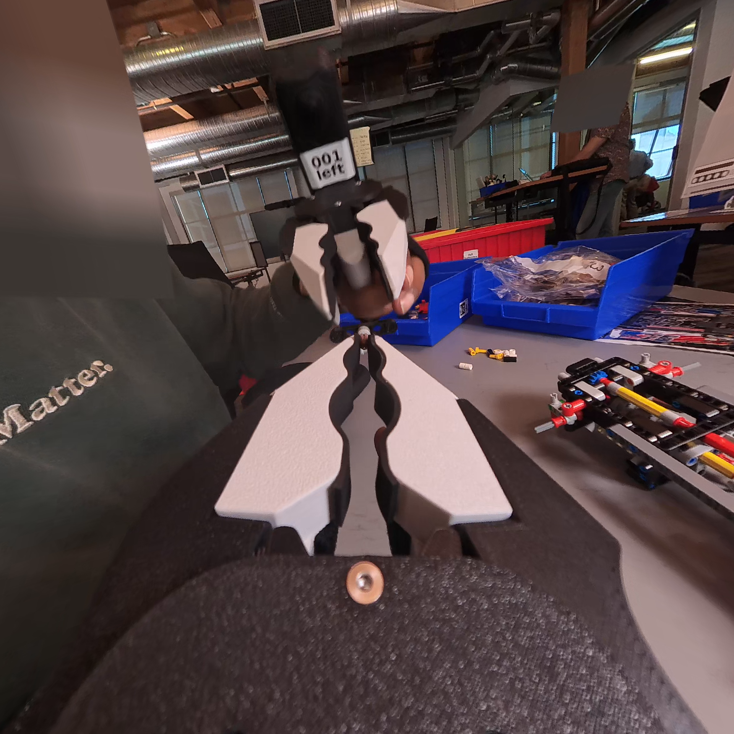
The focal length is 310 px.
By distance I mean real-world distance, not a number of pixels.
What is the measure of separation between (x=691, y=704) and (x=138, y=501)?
0.971ft

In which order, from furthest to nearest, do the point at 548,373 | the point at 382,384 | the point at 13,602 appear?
the point at 548,373 > the point at 13,602 > the point at 382,384

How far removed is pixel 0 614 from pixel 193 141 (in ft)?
20.029

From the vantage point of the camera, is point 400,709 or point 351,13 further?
point 351,13

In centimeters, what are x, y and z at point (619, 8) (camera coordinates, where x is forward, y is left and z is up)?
(304.9, -250.0, 354.4)

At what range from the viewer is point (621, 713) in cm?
3.8

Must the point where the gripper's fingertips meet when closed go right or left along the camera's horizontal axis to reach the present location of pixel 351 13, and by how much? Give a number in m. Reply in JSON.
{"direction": "left", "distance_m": 0.135}

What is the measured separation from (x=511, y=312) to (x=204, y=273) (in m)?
1.134

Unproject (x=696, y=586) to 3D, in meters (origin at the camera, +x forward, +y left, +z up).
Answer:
(0.157, -0.168, -0.112)

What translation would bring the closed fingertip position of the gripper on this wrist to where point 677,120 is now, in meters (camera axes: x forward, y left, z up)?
(4.153, -4.343, 3.430)

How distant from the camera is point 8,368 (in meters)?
0.169

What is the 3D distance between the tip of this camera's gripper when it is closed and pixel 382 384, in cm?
5.5

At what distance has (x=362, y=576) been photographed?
0.052m

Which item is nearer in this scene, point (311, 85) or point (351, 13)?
point (311, 85)

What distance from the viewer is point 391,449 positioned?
7.8 cm

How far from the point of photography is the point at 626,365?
9.78 inches

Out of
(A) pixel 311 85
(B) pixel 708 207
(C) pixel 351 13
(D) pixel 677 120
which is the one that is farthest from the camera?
(D) pixel 677 120

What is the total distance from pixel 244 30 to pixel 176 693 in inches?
164.27

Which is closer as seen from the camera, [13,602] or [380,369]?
[380,369]

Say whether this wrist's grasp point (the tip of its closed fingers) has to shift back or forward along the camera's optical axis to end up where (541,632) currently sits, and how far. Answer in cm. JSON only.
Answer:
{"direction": "back", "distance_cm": 10.8}

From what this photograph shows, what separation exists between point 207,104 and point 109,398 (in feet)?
19.633

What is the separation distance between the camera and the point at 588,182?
293.6cm

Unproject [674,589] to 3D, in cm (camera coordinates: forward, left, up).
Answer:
(15.8, -15.8, -11.4)

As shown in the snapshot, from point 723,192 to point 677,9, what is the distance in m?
3.897

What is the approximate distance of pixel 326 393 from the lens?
0.318 ft

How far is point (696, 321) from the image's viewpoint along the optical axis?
0.424m

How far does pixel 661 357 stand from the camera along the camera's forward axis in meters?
0.360
